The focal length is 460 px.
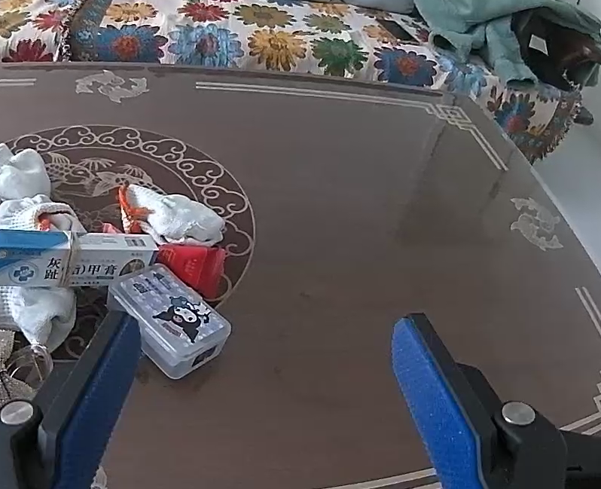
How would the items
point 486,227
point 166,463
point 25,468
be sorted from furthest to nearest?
point 486,227 → point 166,463 → point 25,468

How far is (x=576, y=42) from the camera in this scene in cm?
122.6

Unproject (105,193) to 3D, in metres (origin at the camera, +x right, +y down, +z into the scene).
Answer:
(-0.211, -0.053, 0.471)

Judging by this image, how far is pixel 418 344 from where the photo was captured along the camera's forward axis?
0.350 feet

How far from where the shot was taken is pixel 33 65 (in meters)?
0.63

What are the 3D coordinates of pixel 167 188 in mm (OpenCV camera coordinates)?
(-147, -61, 496)

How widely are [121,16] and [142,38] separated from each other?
5.85 inches

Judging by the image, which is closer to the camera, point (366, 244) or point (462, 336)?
point (462, 336)

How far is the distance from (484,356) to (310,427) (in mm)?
195

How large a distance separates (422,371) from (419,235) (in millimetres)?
445

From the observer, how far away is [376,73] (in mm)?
1077

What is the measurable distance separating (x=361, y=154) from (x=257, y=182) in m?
0.17

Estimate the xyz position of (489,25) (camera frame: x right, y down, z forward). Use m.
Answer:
(0.574, -0.630, 1.184)

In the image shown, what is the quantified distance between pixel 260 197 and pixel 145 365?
0.783ft

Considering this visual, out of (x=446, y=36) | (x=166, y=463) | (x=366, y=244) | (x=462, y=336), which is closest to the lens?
(x=166, y=463)

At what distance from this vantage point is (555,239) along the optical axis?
586mm

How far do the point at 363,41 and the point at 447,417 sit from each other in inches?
46.23

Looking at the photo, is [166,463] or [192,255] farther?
[192,255]

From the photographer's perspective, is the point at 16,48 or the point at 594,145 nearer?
the point at 16,48

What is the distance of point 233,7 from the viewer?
113.7 cm

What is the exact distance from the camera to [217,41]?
3.130 feet

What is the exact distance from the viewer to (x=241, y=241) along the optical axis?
468 mm

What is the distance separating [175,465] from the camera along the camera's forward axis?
0.995ft
